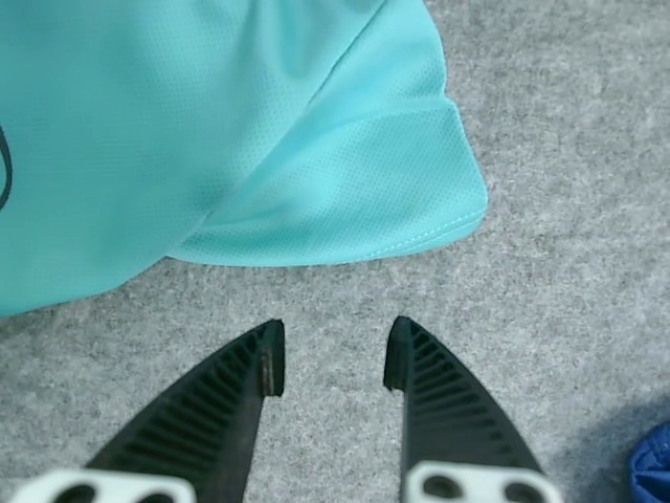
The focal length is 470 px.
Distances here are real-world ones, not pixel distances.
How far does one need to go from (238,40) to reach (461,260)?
0.117 metres

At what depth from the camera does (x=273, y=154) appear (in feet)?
0.575

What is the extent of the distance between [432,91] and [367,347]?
0.101 m

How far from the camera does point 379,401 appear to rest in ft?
0.641

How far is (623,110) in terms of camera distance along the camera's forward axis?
181 mm

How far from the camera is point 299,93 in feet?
0.563

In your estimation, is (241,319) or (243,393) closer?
(243,393)

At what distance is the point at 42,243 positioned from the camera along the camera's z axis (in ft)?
0.591

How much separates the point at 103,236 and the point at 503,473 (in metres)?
0.159

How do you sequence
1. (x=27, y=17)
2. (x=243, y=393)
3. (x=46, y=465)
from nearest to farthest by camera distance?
(x=243, y=393) → (x=27, y=17) → (x=46, y=465)

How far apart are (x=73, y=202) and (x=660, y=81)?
0.740ft

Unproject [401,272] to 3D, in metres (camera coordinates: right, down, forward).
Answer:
(0.029, 0.011, 0.188)

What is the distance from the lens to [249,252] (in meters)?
0.182

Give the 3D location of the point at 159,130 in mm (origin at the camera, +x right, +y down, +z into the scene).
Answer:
(-62, -42, 175)

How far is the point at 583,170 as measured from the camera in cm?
18.4

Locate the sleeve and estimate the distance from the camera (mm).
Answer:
[345, 200], 182 mm

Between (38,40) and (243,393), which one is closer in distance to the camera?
(243,393)

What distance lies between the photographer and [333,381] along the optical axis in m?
0.193
